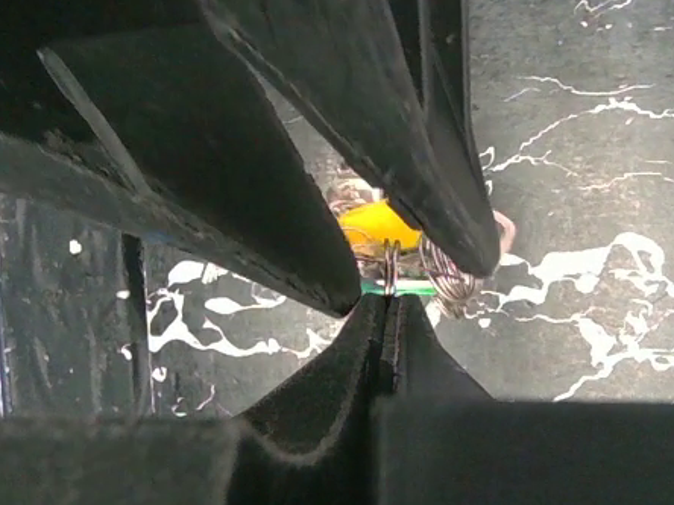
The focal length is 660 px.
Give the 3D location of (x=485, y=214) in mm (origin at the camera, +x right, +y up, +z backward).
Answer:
(28, 7, -123)

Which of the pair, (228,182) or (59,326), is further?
(59,326)

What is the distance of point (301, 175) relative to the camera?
0.448 ft

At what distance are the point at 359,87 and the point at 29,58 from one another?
0.136 ft

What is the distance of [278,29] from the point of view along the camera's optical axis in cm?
7.4

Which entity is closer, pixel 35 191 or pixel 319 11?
pixel 319 11

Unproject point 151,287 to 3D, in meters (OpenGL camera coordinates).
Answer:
(-0.078, -0.015, -0.295)

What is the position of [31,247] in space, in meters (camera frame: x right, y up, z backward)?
(-0.133, 0.002, -0.309)

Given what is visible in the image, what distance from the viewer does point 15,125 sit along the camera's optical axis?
0.274 feet

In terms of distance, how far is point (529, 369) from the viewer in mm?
260

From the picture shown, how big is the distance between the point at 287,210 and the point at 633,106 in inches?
6.78

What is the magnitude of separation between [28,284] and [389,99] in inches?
10.53

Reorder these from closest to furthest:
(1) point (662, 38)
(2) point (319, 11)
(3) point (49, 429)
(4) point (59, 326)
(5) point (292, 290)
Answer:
(3) point (49, 429) → (2) point (319, 11) → (5) point (292, 290) → (1) point (662, 38) → (4) point (59, 326)

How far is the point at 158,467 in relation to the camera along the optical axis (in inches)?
1.32

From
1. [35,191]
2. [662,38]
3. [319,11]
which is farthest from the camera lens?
[662,38]

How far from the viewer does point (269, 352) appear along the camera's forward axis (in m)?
0.286

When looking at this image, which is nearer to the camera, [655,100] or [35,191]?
[35,191]

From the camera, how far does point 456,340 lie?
265 mm

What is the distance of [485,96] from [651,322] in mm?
111

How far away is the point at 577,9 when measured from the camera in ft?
0.787

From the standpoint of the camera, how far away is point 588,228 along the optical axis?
24.8 cm

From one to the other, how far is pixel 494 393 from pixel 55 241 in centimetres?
20.1

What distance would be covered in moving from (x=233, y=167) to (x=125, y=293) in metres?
0.201
